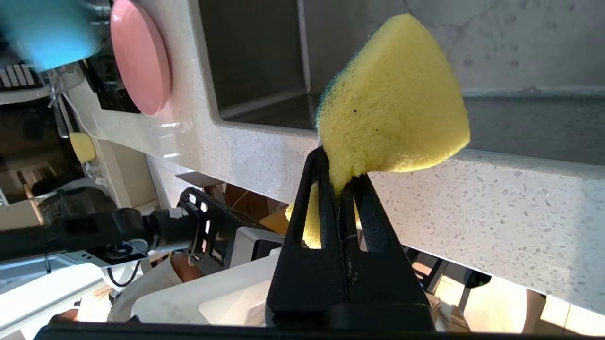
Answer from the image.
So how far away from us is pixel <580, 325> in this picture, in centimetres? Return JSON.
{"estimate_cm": 92.3}
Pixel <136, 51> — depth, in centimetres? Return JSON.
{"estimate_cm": 55.4}
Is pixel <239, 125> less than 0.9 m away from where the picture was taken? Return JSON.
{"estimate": true}
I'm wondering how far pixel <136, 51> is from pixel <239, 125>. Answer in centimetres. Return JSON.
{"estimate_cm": 28.5}
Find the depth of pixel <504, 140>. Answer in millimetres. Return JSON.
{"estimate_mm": 251}
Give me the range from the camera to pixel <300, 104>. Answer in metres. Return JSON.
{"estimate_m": 0.525}
